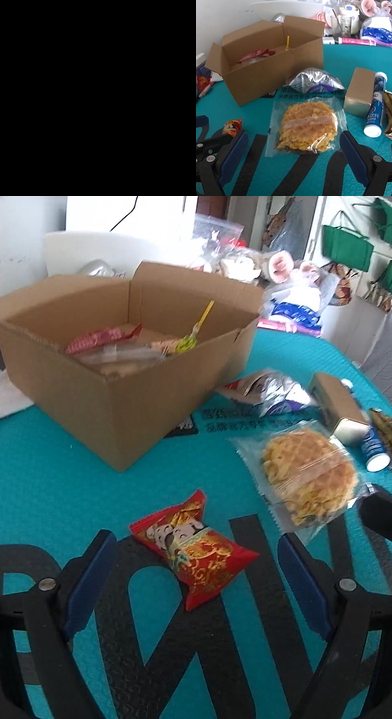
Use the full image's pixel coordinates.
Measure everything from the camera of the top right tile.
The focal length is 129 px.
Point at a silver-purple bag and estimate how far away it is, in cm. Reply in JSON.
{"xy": [315, 81], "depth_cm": 23.7}
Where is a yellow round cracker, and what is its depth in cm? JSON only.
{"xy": [307, 127], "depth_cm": 17.3}
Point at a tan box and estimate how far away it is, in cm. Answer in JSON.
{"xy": [359, 91], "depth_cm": 19.4}
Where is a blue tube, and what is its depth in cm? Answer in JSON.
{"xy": [376, 104], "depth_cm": 17.7}
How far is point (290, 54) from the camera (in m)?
0.25
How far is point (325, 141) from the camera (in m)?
0.16
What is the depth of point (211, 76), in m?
0.41
